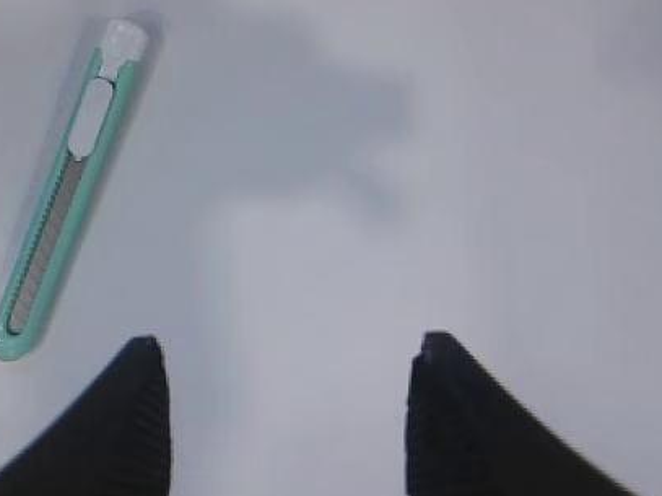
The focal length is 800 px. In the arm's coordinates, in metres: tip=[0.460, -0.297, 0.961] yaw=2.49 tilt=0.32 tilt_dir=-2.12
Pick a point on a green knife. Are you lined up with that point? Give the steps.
Green knife: pixel (70, 213)
Spot straight below the gripper: (292, 208)
Offset right in the picture ≈ -0.080 m
Offset up in the picture ≈ -0.001 m
Picture right, in the arm's axes = (cos(yaw), sin(yaw)) = (cos(2.49), sin(2.49)) = (-0.795, 0.606)
Picture up, in the arm's axes = (-sin(yaw), cos(yaw)) = (-0.606, -0.795)
Move = offset right * picture right + offset up * picture up = -0.080 * (-0.795, 0.606) + (-0.001) * (-0.606, -0.795) = (0.064, -0.048) m
Goal = tip + move = (0.460, -0.297) + (0.064, -0.048) = (0.524, -0.345) m
Distance to move = sqrt(0.064^2 + (-0.048)^2) = 0.080 m
Lined up (within 0.02 m)? 0.080 >= 0.02, so no
